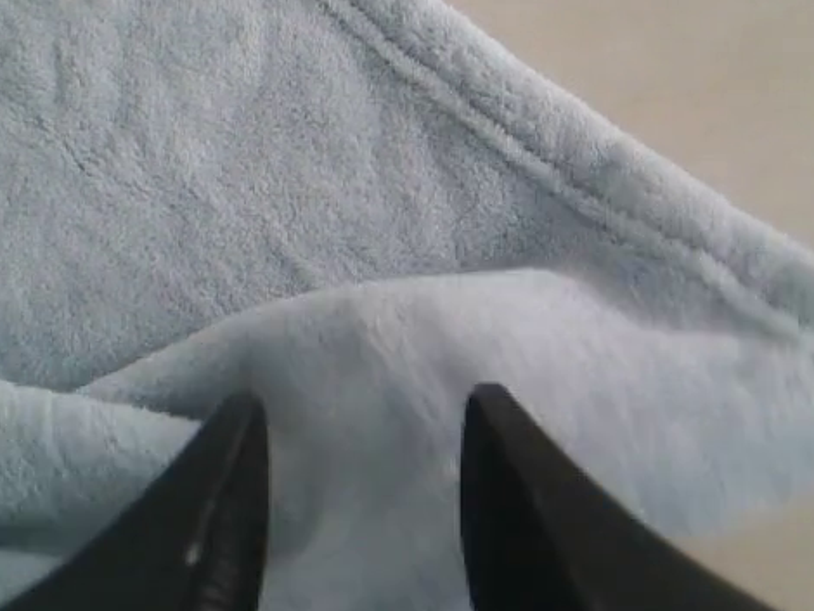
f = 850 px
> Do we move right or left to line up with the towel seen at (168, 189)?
Going by the photo, left.
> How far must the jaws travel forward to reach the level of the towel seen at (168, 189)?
4.6 inches ahead.
